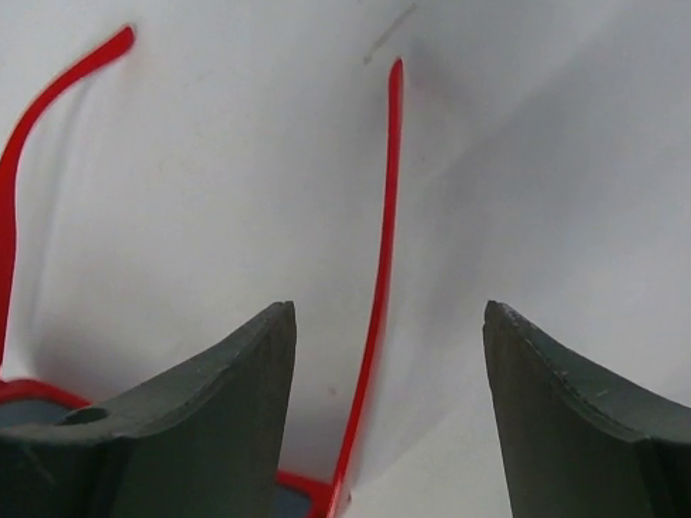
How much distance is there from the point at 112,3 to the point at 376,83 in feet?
0.380

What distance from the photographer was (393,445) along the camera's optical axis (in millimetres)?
190

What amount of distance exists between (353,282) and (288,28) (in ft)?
0.311

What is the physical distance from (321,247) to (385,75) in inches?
2.51

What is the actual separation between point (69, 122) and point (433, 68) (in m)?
0.149

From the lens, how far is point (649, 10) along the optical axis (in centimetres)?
16.1

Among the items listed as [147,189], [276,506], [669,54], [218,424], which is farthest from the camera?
[147,189]

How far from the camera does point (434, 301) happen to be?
0.185m

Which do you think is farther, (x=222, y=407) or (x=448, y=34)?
(x=448, y=34)

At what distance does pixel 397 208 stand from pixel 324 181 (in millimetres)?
29

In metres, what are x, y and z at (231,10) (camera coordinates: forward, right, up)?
(0.207, -0.042, 0.093)

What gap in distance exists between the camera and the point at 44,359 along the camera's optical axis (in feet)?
0.777

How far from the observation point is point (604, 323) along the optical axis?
0.548 feet

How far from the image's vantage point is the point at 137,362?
0.730ft

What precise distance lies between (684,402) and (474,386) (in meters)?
0.064

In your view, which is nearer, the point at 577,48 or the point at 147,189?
the point at 577,48

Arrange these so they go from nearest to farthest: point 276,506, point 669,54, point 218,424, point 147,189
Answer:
point 218,424 → point 669,54 → point 276,506 → point 147,189

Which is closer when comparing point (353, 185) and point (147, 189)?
point (353, 185)

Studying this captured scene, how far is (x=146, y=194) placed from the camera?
220 mm

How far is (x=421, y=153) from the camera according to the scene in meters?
0.185

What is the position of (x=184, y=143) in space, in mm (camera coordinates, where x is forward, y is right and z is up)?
(215, -61, 44)

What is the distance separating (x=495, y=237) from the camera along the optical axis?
0.583ft

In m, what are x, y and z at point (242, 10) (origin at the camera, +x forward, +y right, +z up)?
(0.206, -0.038, 0.092)
